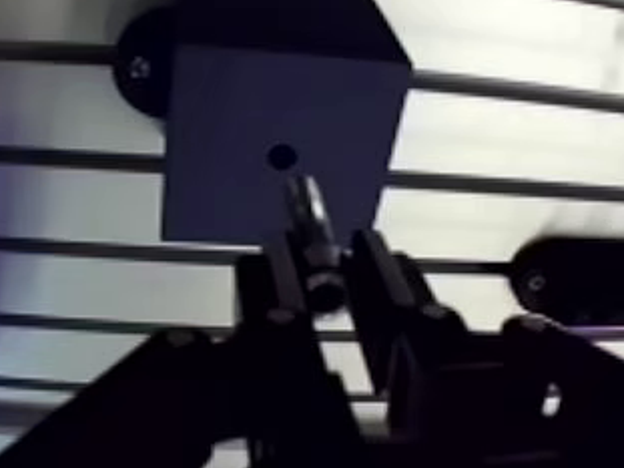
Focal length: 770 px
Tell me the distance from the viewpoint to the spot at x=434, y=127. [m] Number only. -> 0.334
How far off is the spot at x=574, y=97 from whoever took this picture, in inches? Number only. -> 13.4
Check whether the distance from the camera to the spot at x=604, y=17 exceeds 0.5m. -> nope
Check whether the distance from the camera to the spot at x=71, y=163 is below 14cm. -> nope
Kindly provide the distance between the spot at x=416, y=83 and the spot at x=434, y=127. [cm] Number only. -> 2.2
